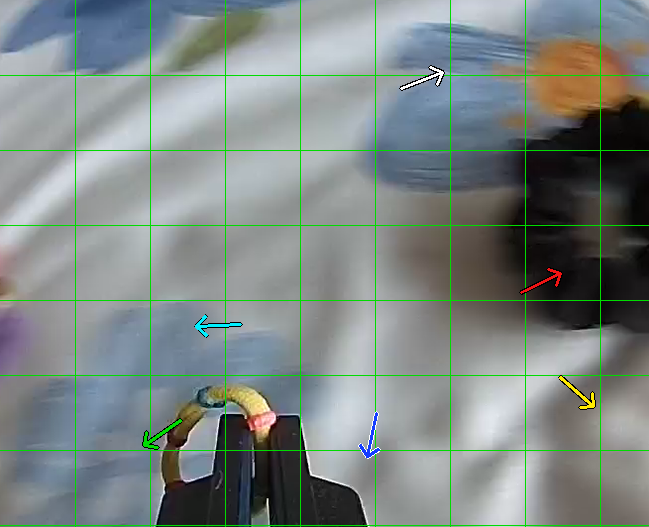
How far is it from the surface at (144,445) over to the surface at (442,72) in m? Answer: 0.185
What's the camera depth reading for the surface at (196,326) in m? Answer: 0.202
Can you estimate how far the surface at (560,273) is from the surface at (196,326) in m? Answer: 0.118
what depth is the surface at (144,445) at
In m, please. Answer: 0.181
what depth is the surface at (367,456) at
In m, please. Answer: 0.159
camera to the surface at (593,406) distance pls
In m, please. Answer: 0.146
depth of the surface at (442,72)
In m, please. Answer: 0.244
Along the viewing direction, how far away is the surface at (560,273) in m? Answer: 0.158
